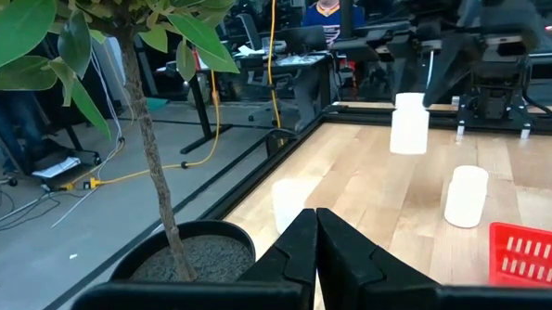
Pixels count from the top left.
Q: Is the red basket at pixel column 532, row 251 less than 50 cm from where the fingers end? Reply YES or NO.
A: YES
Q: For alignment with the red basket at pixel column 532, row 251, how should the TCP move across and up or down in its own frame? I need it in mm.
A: Right by 229 mm, down by 115 mm.
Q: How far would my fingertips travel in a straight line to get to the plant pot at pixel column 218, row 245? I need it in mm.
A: About 186 mm.
